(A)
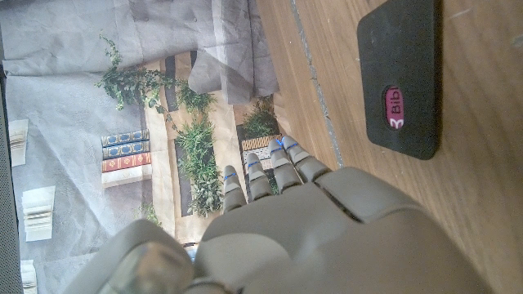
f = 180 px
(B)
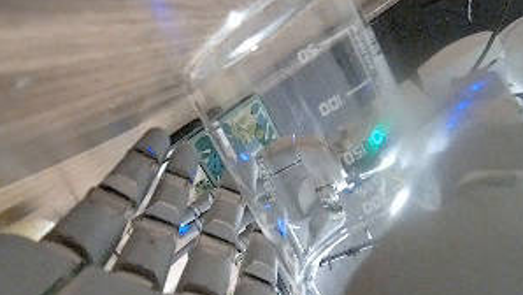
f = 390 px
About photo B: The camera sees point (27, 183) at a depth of 0.14 meters.
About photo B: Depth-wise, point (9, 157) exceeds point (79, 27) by 0.04 meters.
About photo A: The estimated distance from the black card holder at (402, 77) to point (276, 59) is 0.41 meters.
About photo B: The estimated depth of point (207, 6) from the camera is 0.10 meters.
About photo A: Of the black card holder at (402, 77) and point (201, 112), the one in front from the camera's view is the black card holder at (402, 77).
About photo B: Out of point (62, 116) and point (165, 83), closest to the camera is point (62, 116).
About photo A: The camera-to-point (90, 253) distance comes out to 0.48 meters.
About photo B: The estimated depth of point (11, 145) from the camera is 0.09 meters.
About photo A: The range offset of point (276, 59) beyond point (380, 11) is 0.36 meters.
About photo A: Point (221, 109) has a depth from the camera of 0.52 meters.
